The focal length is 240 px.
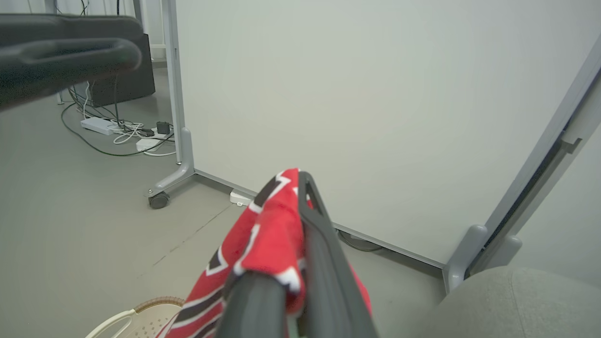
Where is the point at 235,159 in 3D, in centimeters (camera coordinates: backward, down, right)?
(-81.3, -3.3, -22.8)

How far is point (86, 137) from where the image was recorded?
1.159 metres

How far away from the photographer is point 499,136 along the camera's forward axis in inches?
19.25

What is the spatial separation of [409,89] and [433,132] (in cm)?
11.4

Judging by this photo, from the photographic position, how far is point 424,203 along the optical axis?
24.23 inches

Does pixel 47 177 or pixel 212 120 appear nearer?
pixel 212 120

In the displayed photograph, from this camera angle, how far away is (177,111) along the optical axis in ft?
2.732

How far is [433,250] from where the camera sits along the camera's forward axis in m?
0.663

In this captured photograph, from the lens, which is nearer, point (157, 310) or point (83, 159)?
point (157, 310)

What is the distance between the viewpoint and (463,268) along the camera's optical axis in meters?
0.642

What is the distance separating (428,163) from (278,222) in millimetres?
593

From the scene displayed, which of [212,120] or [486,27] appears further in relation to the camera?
[212,120]

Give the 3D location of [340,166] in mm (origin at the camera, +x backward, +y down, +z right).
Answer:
(-665, -8, 112)

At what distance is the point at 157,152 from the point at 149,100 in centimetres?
99.6

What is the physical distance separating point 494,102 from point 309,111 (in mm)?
408

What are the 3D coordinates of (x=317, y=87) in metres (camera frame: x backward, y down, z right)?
(-0.597, -0.208, 0.044)

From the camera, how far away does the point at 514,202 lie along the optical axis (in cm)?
53.4

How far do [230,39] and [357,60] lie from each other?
355 millimetres

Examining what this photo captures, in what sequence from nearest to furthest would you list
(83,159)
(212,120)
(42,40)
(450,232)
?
(42,40) < (450,232) < (212,120) < (83,159)

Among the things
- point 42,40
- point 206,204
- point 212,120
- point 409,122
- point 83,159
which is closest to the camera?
point 42,40

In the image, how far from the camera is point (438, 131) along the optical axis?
0.531m

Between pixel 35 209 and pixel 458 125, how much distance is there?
1256 millimetres

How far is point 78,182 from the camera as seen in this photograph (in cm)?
86.0
